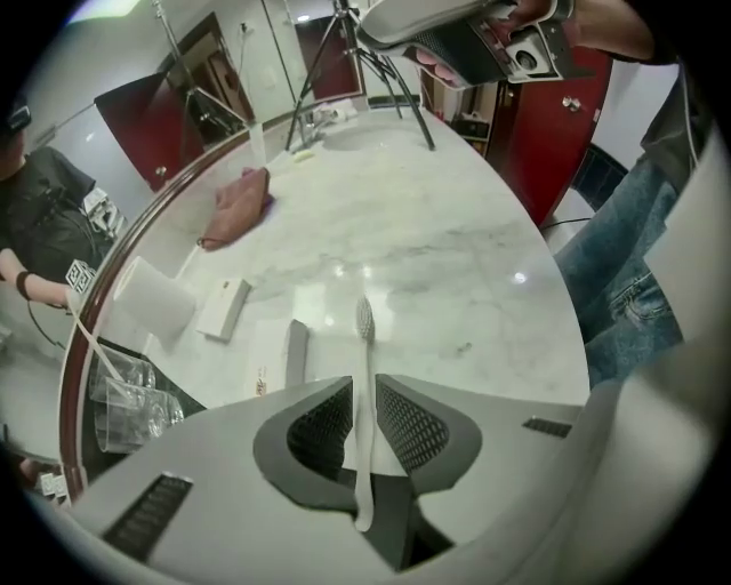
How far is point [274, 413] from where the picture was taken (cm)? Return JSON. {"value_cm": 6.3}
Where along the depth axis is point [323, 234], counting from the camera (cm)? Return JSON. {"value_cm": 21.5}
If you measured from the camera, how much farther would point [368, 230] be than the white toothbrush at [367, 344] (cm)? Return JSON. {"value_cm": 6.9}
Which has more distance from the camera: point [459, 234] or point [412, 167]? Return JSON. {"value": "point [412, 167]"}
